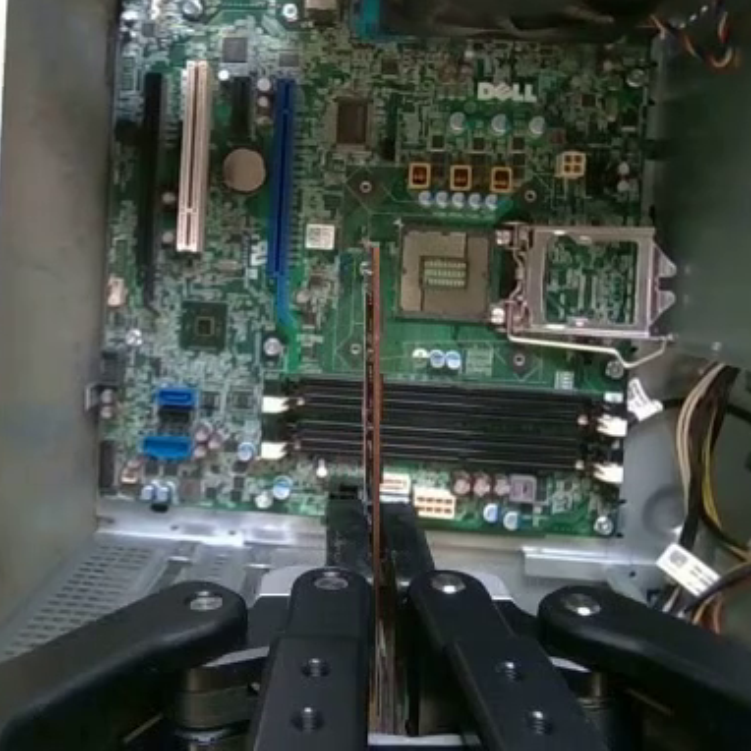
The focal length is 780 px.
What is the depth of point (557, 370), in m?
0.354
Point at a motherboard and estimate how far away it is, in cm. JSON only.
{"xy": [291, 140], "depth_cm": 35.6}
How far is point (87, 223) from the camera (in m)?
0.349
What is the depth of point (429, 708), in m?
0.103
